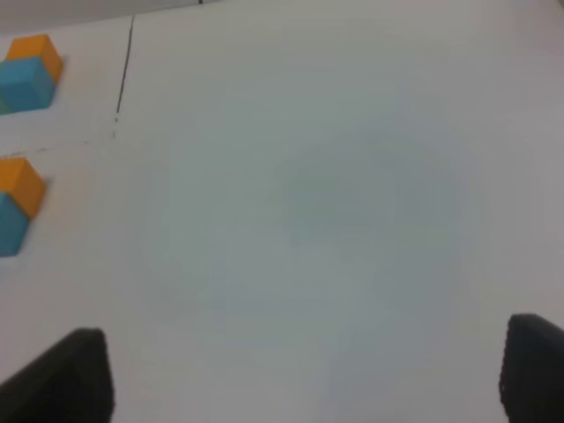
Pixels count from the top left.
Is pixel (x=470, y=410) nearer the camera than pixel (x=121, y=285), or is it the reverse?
Pixel (x=470, y=410).
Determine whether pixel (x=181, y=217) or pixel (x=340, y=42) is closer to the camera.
Pixel (x=181, y=217).
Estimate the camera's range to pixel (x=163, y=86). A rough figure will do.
525 mm.
